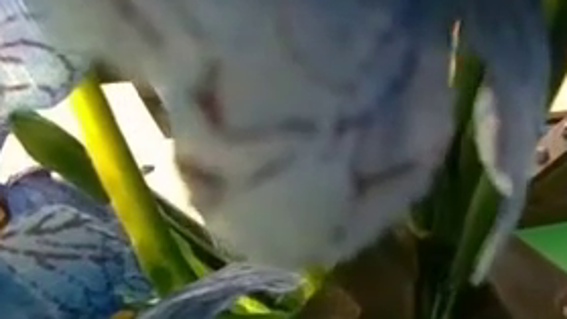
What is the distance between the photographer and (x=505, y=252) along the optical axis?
80 millimetres

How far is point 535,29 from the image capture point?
69 millimetres

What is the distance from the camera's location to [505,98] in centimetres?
7.2

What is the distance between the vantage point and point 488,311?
0.237 ft

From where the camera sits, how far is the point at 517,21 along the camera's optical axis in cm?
6.8

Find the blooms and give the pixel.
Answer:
(265, 51)

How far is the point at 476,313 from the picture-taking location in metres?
0.077

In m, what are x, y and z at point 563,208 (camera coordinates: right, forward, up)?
(0.152, 0.343, -0.027)

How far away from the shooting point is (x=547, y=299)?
68 millimetres

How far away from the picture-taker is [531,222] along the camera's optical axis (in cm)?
34.6

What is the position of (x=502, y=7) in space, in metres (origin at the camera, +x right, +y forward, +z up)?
(0.024, 0.068, 0.016)
